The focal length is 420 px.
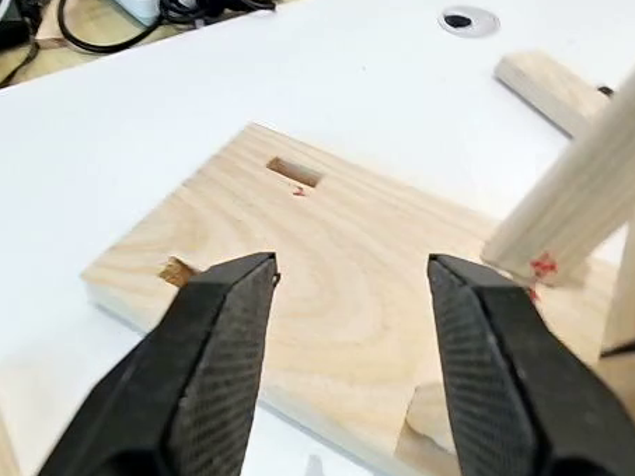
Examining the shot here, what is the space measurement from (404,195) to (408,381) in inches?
4.29

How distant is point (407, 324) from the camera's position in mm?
188

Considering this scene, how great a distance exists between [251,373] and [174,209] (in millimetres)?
173

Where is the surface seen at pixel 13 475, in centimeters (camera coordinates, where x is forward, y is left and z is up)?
(17.3, 11.8, -9.3)

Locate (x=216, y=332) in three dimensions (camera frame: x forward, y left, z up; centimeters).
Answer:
(6.9, 1.6, -1.5)

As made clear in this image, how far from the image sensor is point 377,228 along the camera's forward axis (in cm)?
22.4

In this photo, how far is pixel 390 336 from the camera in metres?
0.184

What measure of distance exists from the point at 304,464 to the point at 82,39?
406 mm

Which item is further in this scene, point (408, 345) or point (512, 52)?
point (512, 52)

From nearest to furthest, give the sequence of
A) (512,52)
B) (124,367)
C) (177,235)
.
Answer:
(124,367), (177,235), (512,52)

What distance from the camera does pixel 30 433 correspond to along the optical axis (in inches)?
7.63

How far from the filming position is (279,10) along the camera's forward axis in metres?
0.423

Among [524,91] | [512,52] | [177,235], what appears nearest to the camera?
[177,235]

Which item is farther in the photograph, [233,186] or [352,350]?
[233,186]

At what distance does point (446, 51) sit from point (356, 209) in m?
0.228

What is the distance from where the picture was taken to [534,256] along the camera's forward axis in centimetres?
18.5

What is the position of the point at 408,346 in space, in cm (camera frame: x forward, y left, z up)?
(18.1, -4.0, -4.7)

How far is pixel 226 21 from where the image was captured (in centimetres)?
41.0

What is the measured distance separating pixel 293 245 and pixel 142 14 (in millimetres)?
322

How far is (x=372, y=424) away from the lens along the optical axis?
161 mm

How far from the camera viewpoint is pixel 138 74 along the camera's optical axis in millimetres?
360

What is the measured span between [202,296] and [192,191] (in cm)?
18.3

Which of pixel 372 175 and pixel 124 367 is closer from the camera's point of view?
pixel 124 367
